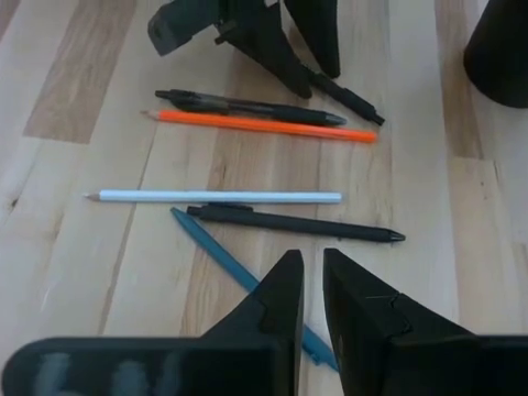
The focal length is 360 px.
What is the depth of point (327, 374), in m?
0.212
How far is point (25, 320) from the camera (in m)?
0.207
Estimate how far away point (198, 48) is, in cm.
29.0
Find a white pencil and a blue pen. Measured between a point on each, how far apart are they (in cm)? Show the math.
White pencil: pixel (217, 197), depth ≈ 24.1 cm
Blue pen: pixel (239, 275), depth ≈ 22.3 cm
Difference across the image ≈ 5.2 cm
Depth difference = 24.1 - 22.3 = 1.8 cm
Straight-line distance = √(difference across the image² + depth difference²) = √(5.2² + 1.8²) = 5.5 cm
